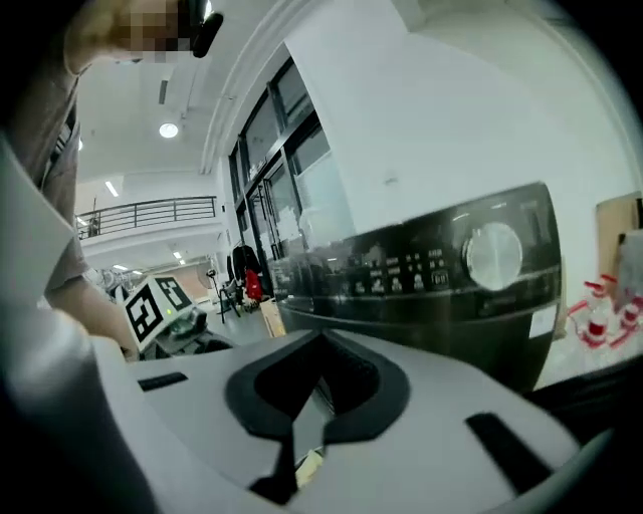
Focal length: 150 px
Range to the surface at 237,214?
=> approximately 3.98 metres
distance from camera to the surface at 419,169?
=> approximately 0.78 metres
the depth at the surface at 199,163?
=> approximately 4.07 metres
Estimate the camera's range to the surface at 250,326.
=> approximately 2.15 metres
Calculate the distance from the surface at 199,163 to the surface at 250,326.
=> approximately 5.82 metres
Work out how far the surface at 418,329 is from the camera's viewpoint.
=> approximately 0.17 metres
